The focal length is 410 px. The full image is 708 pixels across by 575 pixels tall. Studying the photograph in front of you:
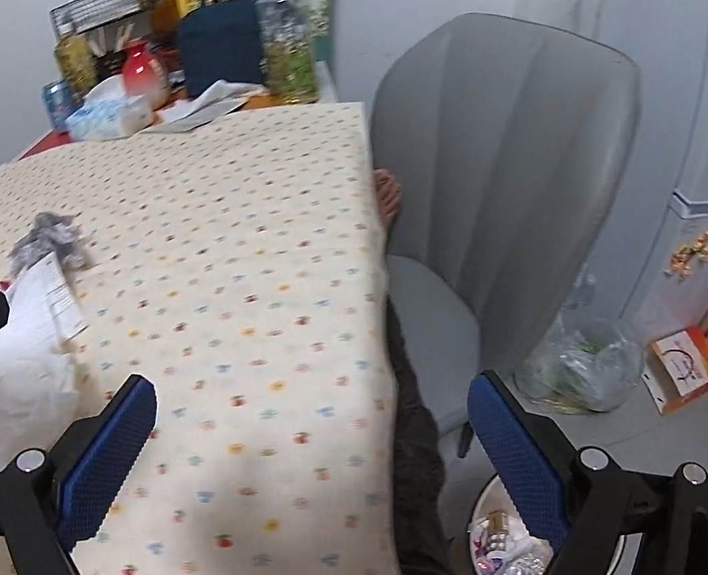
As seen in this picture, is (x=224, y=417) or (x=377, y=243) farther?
(x=377, y=243)

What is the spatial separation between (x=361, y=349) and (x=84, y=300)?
0.775 feet

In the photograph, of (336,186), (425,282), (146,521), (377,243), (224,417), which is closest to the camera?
(146,521)

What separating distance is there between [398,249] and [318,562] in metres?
0.661

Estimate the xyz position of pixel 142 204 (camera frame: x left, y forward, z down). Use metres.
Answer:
(0.234, 0.407, -0.091)

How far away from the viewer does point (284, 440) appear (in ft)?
0.714

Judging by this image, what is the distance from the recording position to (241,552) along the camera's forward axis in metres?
0.168

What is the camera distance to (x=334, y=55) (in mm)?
942

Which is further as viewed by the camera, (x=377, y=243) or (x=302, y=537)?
(x=377, y=243)

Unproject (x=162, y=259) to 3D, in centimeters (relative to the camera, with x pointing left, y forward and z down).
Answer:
(16.9, 33.5, -2.3)

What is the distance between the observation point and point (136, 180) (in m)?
0.450

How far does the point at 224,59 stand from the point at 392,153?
0.349 meters

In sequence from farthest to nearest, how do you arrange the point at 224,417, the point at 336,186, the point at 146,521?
the point at 336,186, the point at 224,417, the point at 146,521

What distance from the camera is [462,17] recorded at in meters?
0.583

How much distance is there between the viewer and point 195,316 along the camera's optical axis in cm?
28.6

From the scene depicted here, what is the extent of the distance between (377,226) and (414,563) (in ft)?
1.005

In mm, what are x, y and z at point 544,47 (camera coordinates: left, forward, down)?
(-291, 482, -342)

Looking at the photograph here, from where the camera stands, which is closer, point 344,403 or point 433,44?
point 344,403

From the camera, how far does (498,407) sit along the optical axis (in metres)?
0.097

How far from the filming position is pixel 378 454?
0.219 metres

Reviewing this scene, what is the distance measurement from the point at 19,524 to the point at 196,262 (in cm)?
30.5

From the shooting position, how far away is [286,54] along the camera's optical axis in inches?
22.14

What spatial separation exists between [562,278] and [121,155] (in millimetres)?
615
